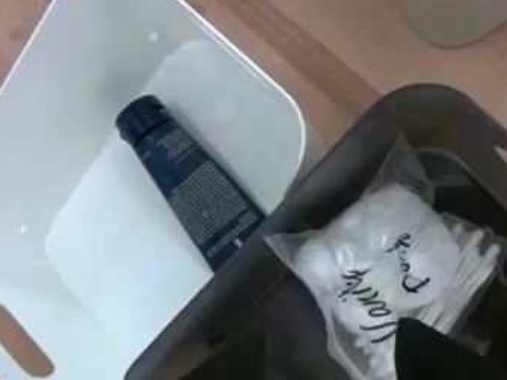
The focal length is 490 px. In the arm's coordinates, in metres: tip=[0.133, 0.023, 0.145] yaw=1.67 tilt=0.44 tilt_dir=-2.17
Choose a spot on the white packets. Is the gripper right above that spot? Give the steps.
White packets: at (397, 281)
Where the gripper would land: (398, 293)
Offset right in the picture ≈ -0.001 m
Offset up in the picture ≈ 0.004 m
Picture right, in the arm's axes = (cos(yaw), sin(yaw)) = (cos(1.67), sin(1.67)) = (-0.099, 0.995)
Picture up, in the arm's axes = (-sin(yaw), cos(yaw)) = (-0.995, -0.099)
Move = offset right · picture right + offset up · picture up = -0.001 · (-0.099, 0.995) + 0.004 · (-0.995, -0.099) = (-0.004, -0.001) m
Target = tip + move = (0.133, 0.023) + (-0.004, -0.001) = (0.129, 0.022) m
Length of the move = √((-0.004)² + (-0.001)²) = 0.004 m
Lined up (within 0.02 m)? 0.004 < 0.02, so yes
